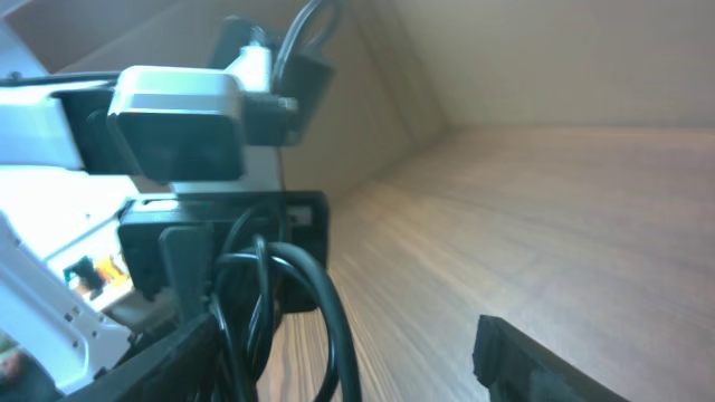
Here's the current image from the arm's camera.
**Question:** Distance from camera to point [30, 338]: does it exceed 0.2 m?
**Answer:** Yes.

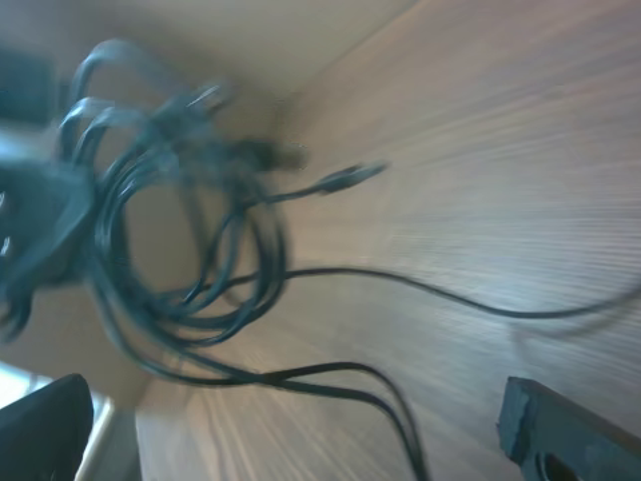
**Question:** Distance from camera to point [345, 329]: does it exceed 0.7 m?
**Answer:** No.

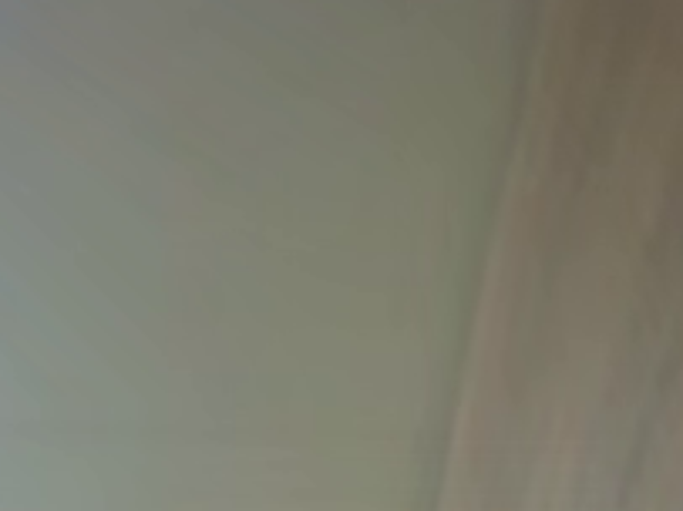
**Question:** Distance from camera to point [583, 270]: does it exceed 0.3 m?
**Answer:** Yes.

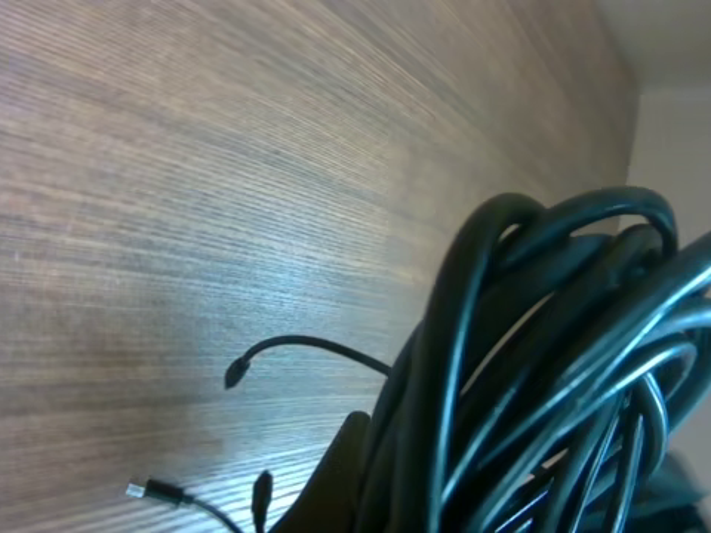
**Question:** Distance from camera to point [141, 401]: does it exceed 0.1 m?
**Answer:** Yes.

